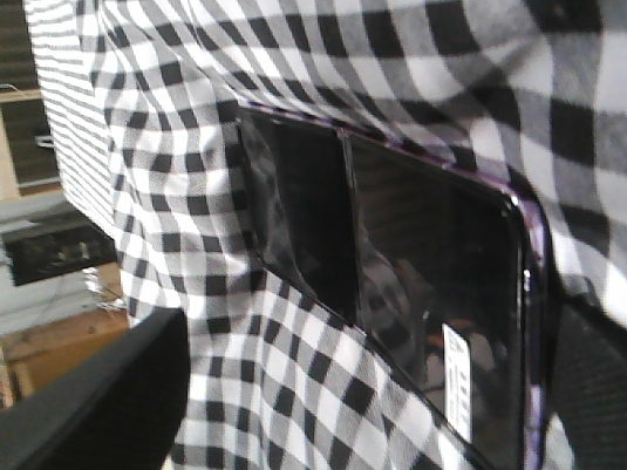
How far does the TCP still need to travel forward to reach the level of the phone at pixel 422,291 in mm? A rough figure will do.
Roughly 35 mm

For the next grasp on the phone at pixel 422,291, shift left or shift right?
Right

